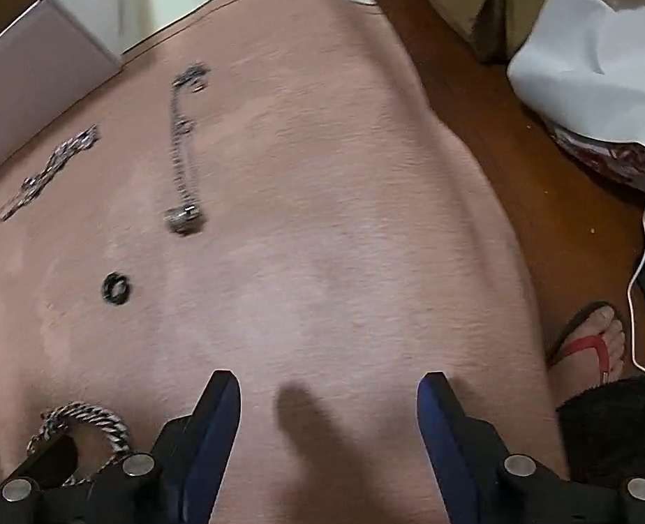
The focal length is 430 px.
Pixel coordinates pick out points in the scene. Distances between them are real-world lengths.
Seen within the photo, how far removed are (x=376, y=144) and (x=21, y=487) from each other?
15.4 cm

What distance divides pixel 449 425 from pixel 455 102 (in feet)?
2.090

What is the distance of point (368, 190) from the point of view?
153 mm

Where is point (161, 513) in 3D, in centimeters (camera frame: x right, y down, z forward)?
(-2.9, 4.5, 6.5)

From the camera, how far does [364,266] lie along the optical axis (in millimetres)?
147

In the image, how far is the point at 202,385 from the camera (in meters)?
0.151

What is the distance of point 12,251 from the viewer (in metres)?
0.199

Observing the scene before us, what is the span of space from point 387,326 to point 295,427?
0.153ft

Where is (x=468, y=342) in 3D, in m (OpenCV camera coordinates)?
(0.047, 0.026, 0.133)

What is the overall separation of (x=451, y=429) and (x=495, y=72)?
690 millimetres

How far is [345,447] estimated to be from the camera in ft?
0.437

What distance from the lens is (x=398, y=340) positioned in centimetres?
13.8

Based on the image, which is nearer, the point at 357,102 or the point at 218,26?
the point at 357,102

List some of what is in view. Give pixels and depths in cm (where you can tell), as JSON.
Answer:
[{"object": "heavy chain", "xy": [86, 425]}, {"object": "red sandal", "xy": [597, 342], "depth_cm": 46.8}]

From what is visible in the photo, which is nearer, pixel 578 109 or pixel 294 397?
pixel 294 397

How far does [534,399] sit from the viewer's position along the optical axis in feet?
0.413

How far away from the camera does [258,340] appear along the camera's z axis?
0.491ft

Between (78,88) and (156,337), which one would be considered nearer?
(156,337)
